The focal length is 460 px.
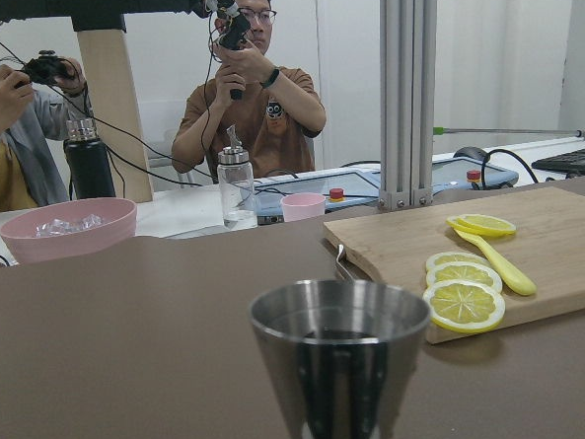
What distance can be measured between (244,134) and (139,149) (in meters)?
0.472

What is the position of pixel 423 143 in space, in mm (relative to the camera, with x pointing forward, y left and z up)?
(582, -167, 97)

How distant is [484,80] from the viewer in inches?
101.02

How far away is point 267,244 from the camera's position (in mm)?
531

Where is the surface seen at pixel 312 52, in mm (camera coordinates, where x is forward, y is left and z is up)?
(2463, -106, 892)

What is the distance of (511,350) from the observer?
313mm

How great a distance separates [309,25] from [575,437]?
2458mm

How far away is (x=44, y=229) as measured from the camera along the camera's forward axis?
0.758 meters

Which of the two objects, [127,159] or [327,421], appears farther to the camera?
[127,159]

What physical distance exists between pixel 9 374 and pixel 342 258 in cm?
29.7

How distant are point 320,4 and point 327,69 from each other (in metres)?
0.325

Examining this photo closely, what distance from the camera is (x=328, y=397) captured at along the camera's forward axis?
14.5 centimetres

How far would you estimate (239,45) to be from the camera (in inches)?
45.30

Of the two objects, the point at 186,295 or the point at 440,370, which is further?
the point at 186,295

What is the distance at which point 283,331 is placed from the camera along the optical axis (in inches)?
6.86

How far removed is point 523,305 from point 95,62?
1.019 meters

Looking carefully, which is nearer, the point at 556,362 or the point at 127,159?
the point at 556,362

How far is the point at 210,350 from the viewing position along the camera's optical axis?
342mm

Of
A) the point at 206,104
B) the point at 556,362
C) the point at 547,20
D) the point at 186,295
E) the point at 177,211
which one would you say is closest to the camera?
the point at 556,362

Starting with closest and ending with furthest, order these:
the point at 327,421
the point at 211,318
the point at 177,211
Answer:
the point at 327,421 < the point at 211,318 < the point at 177,211

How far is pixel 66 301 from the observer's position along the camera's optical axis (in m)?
0.435

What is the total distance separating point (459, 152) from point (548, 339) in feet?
3.443

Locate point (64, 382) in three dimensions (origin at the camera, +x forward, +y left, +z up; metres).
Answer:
(0.320, 0.158, -0.113)
